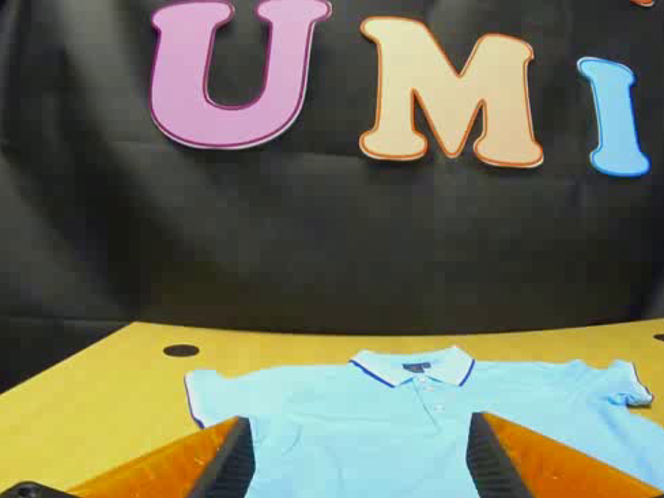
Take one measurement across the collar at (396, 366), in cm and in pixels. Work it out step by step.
Physical size ≈ 15.1 cm
Opposite edges: (354, 366), (474, 366)
Size in the image = 474 − 354 = 120 px
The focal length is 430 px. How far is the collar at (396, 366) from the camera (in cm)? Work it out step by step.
Depth = focal length × physical size ÷ size in the image = 430 × 15.1 ÷ 120 = 54.1 cm
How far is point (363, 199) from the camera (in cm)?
68.4
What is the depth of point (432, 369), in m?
0.515
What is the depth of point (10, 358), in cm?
59.0
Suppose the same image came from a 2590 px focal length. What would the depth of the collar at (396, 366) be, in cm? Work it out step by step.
Depth = focal length × physical size ÷ size in the image = 2590 × 15.1 ÷ 120 = 325.9 cm
